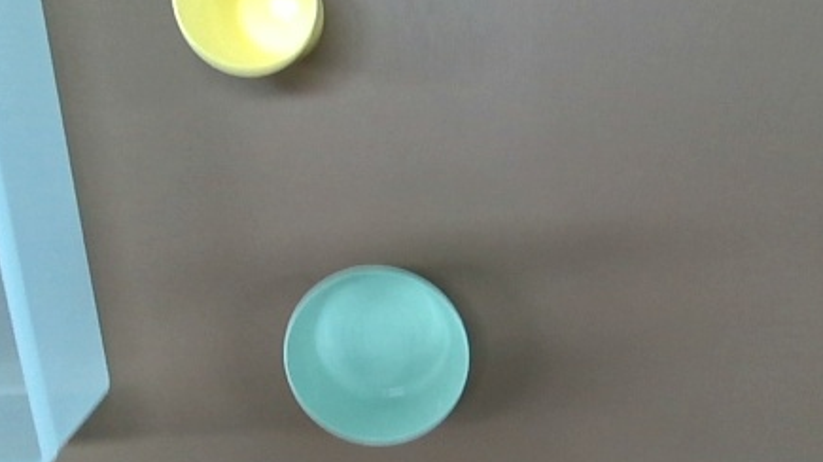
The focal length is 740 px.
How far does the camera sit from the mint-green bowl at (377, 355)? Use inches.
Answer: 20.7
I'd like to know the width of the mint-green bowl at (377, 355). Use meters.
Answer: 0.124
